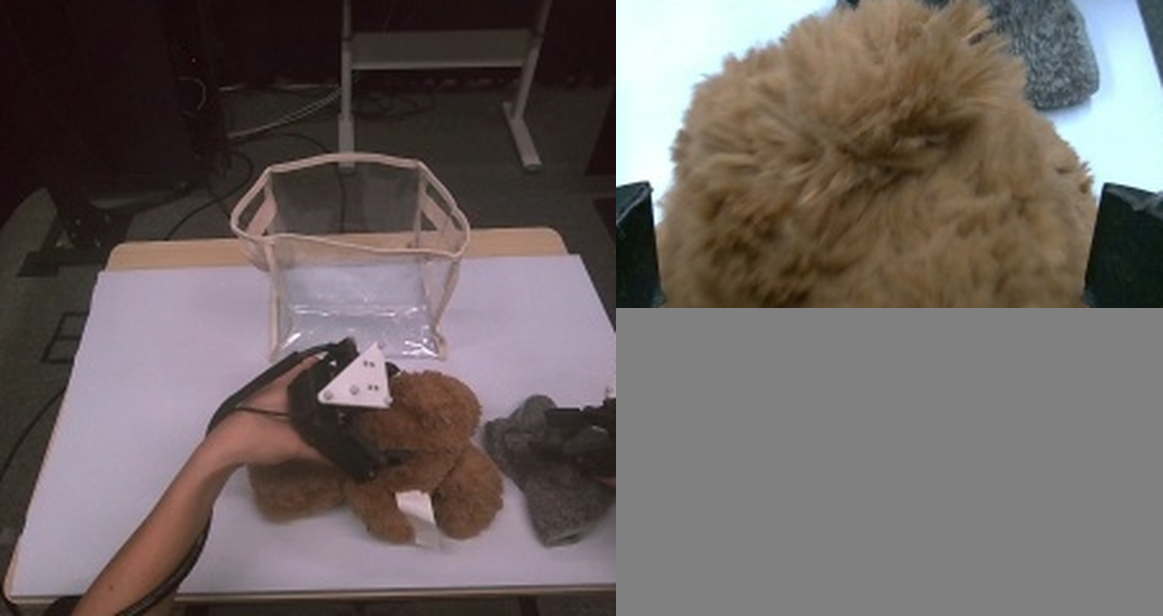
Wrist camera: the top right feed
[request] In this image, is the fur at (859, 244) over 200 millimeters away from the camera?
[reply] no
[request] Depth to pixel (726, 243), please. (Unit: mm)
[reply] Looks like 99 millimeters.
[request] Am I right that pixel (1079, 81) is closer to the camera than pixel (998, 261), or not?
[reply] no
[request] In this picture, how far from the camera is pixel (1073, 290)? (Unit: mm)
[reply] Approximately 110 millimeters.
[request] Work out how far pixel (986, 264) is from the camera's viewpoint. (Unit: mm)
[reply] Its depth is about 105 millimeters.
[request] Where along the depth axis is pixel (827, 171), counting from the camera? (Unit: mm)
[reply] Estimated at 104 millimeters.
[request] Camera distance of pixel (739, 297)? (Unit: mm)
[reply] That's 97 millimeters.
